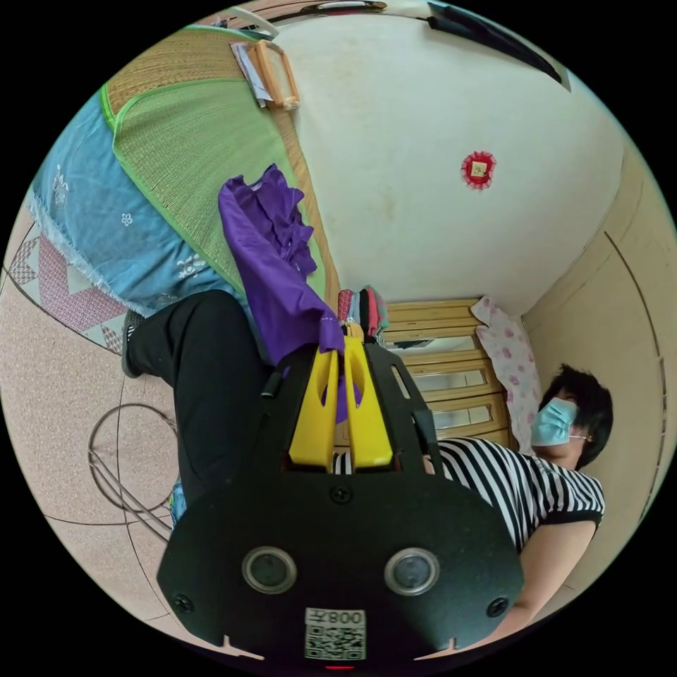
Operator: Can you tell how far point [458, 387] is from the camera?
Robot: 6.2 ft
Operator: How much distance separates the camera from point [459, 291]?
Robot: 6.9 ft
Operator: How far is point [455, 333] from me, looking through this camera?
Robot: 6.8 ft
Operator: the depth at point [462, 360]?
Robot: 6.5 ft
Operator: Compute the norm of the vector from point [411, 261] to point [455, 333].
Robot: 3.2 ft
